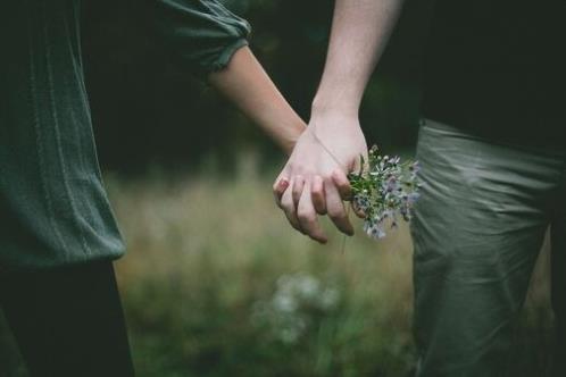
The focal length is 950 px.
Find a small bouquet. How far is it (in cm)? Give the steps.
Location: (384, 191)
Edge pixels: (374, 237), (391, 157)
Span in the image = √((391 - 374)² + (237 - 157)²) = 82 px
Actual span ≈ 10.5 cm
Depth = focal length × actual span / span in the image = 950 × 10.5 / 82 = 121.6 cm
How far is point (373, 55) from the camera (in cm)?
125.6
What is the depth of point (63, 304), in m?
1.078
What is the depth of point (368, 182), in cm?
120.7
